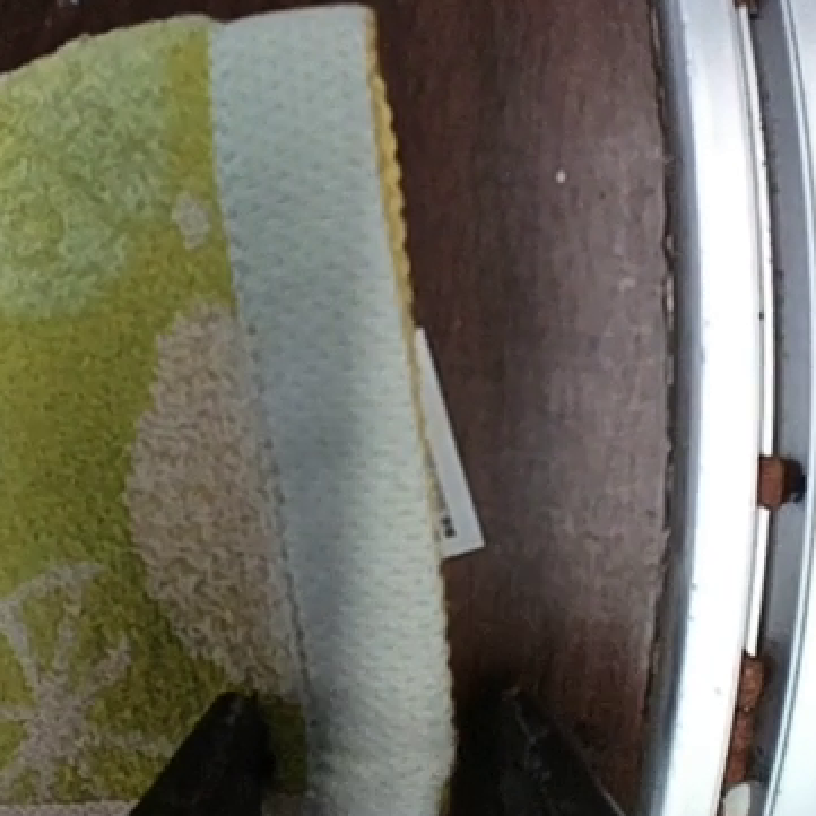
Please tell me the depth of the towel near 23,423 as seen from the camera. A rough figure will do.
The towel near 23,423 is at a depth of 0.10 m.
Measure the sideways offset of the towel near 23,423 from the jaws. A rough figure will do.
Measured left/right from the fingertips, the towel near 23,423 sits 0.05 m to the left.
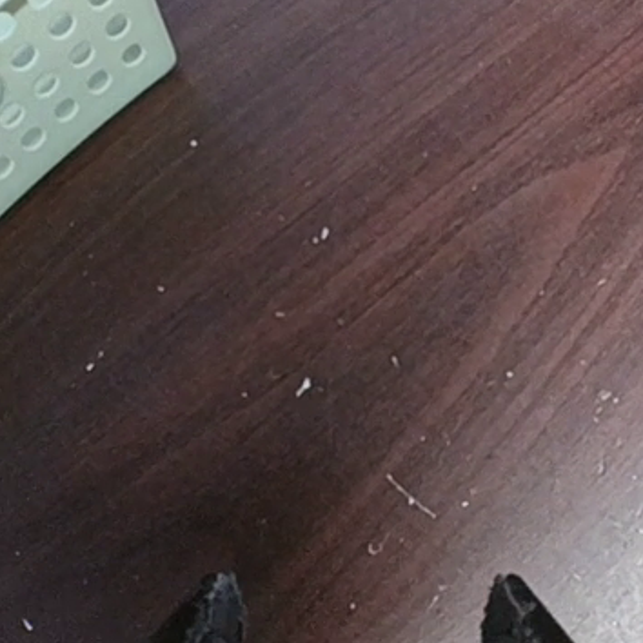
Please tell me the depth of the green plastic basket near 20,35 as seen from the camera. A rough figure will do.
The green plastic basket near 20,35 is at a depth of 0.14 m.
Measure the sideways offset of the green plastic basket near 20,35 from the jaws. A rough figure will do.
Measured left/right from the fingertips, the green plastic basket near 20,35 sits 0.10 m to the left.
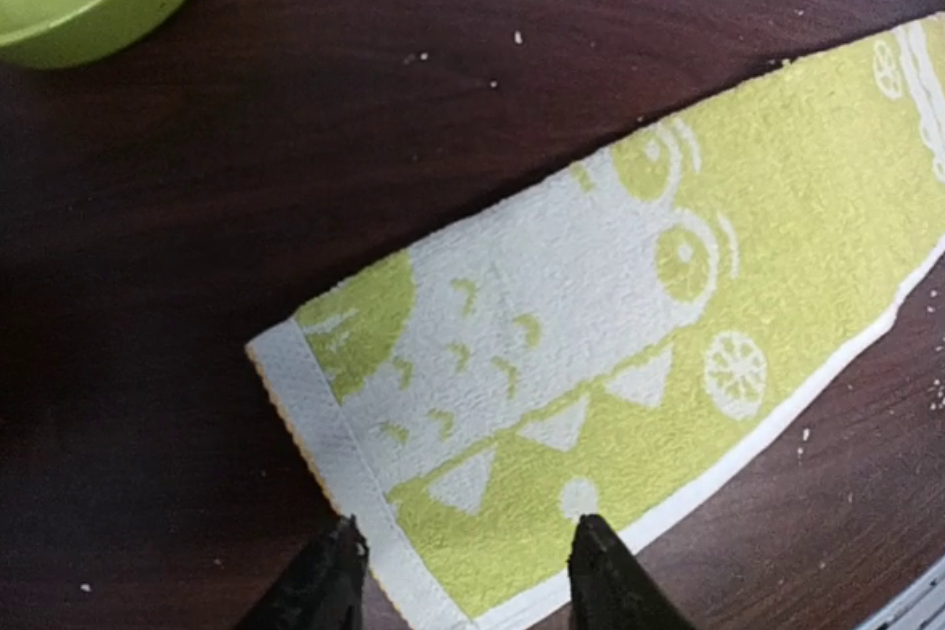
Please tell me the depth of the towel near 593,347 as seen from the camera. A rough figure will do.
The towel near 593,347 is at a depth of 0.16 m.
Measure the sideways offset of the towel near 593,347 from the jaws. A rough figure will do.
Measured left/right from the fingertips, the towel near 593,347 sits 0.04 m to the right.
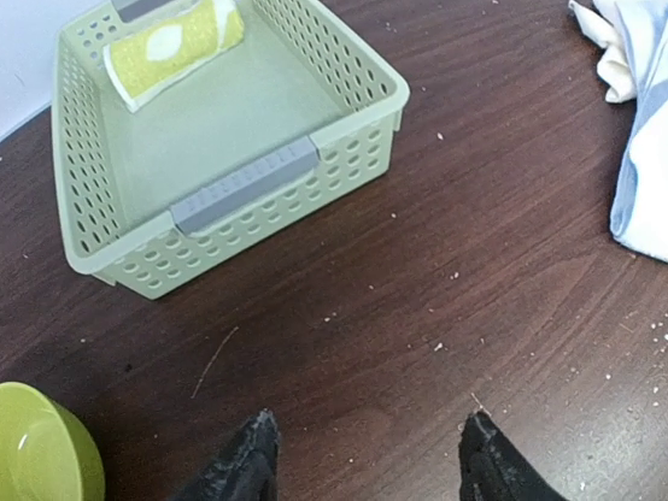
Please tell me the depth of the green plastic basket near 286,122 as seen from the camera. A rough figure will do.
The green plastic basket is at a depth of 0.31 m.
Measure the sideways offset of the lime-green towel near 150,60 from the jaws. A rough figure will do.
Measured left/right from the fingertips, the lime-green towel sits 0.19 m to the left.
